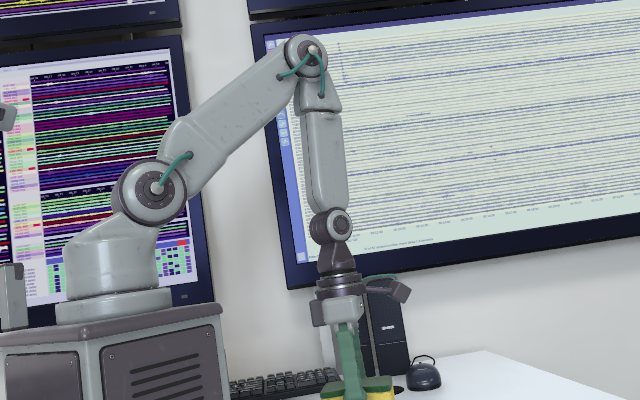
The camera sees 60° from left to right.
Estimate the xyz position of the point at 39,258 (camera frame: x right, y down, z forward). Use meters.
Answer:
(-0.589, 0.123, 1.172)

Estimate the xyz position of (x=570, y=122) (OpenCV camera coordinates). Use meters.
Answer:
(0.583, -0.180, 1.299)

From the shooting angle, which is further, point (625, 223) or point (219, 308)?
point (625, 223)

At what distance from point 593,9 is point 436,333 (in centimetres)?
86.3

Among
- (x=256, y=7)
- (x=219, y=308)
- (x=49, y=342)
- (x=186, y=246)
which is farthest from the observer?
(x=256, y=7)

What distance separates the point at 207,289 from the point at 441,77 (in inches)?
27.99

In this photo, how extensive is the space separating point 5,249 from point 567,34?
4.440 feet

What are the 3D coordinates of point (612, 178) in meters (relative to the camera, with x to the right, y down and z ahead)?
(0.674, -0.050, 1.287)

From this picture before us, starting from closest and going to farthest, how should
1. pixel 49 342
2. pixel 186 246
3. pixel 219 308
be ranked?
1. pixel 49 342
2. pixel 219 308
3. pixel 186 246

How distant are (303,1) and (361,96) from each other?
26.0 cm

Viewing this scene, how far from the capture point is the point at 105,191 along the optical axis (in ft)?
3.940

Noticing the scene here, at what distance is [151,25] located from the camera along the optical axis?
1261 millimetres

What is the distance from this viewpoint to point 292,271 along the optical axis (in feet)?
3.941

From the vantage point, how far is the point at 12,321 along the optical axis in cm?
73.2

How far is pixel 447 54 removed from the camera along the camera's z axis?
1301mm

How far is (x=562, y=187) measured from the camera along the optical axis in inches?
50.22

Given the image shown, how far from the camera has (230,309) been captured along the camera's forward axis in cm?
127.8

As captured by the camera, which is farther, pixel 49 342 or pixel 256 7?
pixel 256 7

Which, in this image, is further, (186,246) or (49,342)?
(186,246)

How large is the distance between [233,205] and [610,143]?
0.891 metres

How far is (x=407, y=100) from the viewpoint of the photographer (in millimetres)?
1278

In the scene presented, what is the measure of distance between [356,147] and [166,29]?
55.5 centimetres

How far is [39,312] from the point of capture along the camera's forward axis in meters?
1.153
